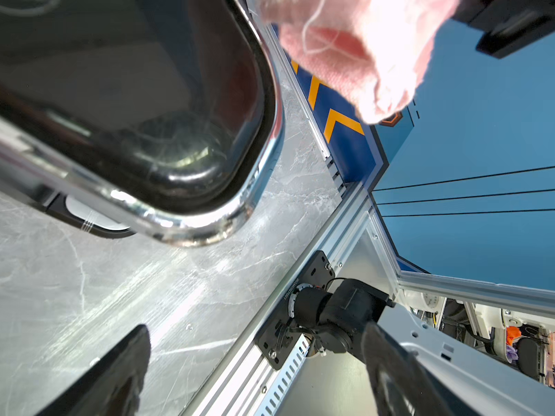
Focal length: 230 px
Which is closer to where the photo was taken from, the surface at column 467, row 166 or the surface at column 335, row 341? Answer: In the depth comparison of the surface at column 467, row 166 and the surface at column 335, row 341, the closer one is the surface at column 335, row 341.
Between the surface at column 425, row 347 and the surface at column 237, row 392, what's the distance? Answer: Measured in 3D, the distance from the surface at column 425, row 347 to the surface at column 237, row 392 is 253 mm.
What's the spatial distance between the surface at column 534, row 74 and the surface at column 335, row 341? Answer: From the surface at column 534, row 74 to the surface at column 335, row 341 it is 420 mm.
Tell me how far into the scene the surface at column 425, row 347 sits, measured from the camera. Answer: From where the picture was taken, the surface at column 425, row 347 is about 275 mm away.
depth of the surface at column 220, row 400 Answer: The surface at column 220, row 400 is at a depth of 319 mm.
